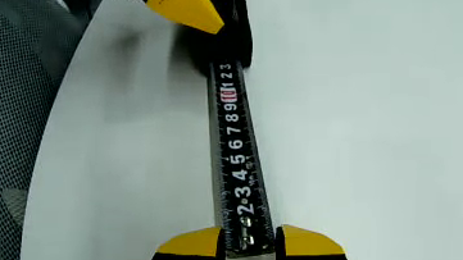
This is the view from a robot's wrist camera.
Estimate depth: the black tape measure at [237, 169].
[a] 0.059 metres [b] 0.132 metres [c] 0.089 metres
[b]

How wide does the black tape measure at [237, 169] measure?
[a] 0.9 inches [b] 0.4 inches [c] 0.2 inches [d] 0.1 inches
[a]

